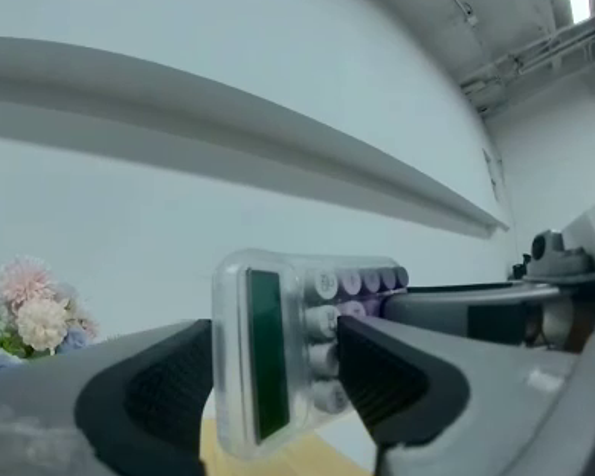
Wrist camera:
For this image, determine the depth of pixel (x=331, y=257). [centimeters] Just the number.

72

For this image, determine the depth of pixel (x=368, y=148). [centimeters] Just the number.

67

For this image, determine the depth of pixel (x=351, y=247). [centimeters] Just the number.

77

